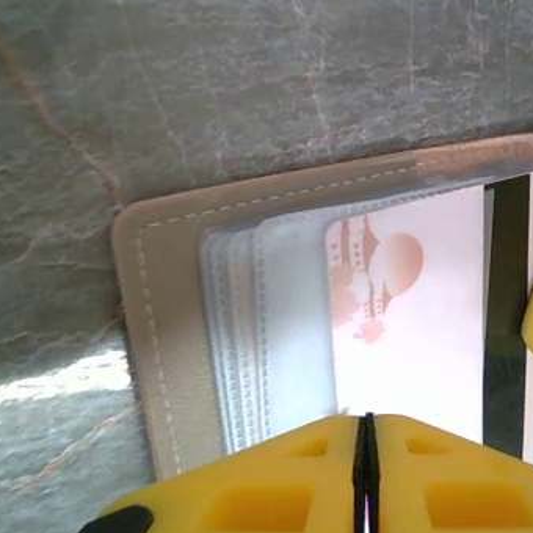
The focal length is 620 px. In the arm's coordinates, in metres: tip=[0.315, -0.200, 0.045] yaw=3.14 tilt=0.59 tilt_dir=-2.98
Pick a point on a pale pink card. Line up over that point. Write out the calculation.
Pale pink card: pixel (406, 309)
Spot straight below the gripper: (277, 350)
Gap right in the picture ~ 0.029 m
Gap up in the picture ~ 0.000 m
Picture right, in the arm's axes = (cos(yaw), sin(yaw)) = (cos(3.14), sin(3.14)) = (-1.000, 0.002)
Picture up, in the arm's axes = (-sin(yaw), cos(yaw)) = (-0.002, -1.000)
Move = gap right * picture right + gap up * picture up = 0.029 * (-1.000, 0.002) + 0.000 * (-0.002, -1.000) = (-0.029, 0.000) m
Target = tip + move = (0.315, -0.200) + (-0.029, 0.000) = (0.286, -0.200) m
Distance to move = sqrt((-0.029)**2 + 0.000**2) = 0.029 m
Lined up before moving (within 0.02 m)? 0.029 >= 0.02, so no
